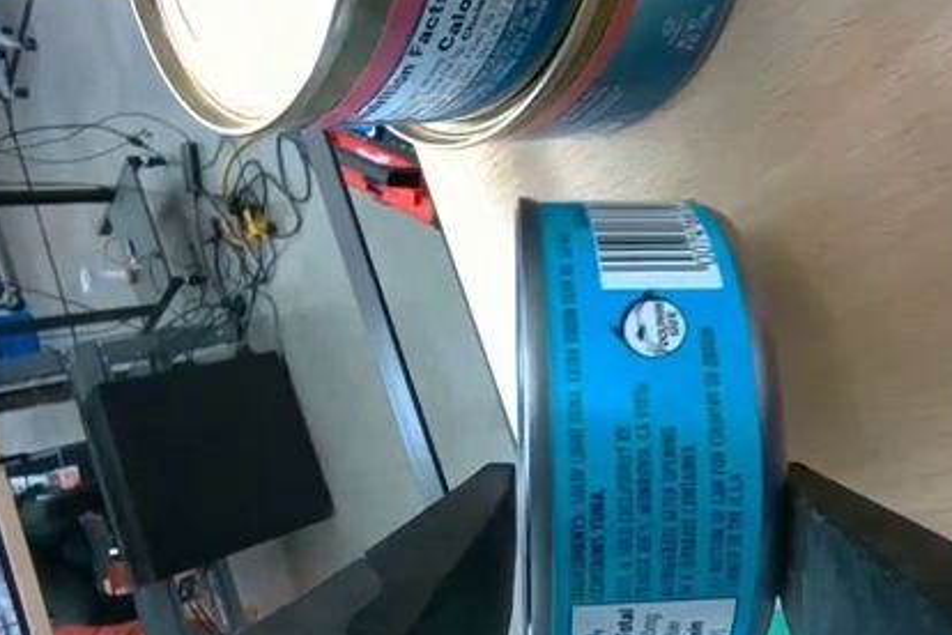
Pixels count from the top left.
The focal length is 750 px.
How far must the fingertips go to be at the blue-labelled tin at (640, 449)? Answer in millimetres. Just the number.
19
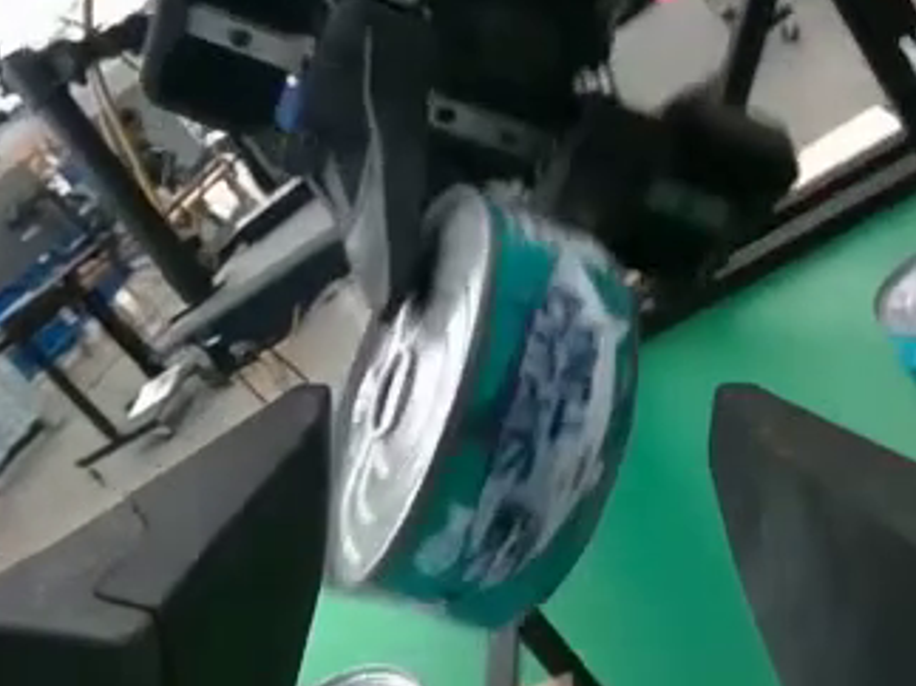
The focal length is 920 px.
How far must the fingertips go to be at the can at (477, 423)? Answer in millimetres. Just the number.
44
